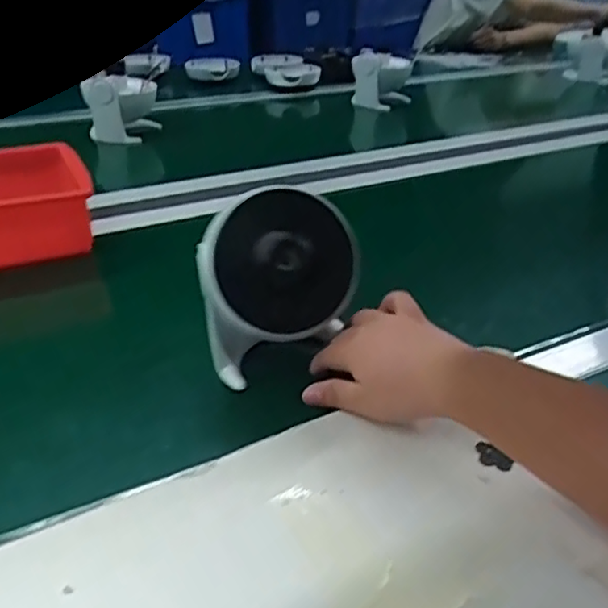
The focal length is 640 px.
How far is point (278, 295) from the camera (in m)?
0.447
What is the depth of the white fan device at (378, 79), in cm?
127.6
